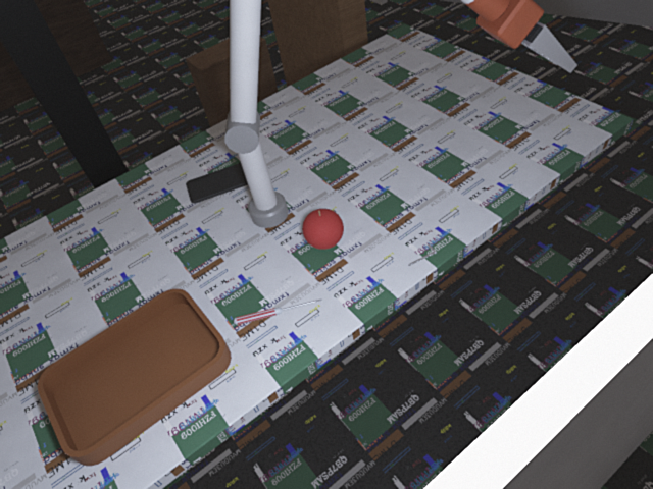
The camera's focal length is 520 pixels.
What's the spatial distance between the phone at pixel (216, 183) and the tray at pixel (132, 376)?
about 42.5 centimeters
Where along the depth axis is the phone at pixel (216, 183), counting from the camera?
about 105.7 centimeters
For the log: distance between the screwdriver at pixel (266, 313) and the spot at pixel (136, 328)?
about 21.8 centimeters
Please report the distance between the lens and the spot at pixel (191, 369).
about 78.5 centimeters
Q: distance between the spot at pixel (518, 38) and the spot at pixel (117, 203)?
about 80.6 centimeters
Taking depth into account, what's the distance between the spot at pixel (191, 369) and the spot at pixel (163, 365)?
about 4.7 centimeters
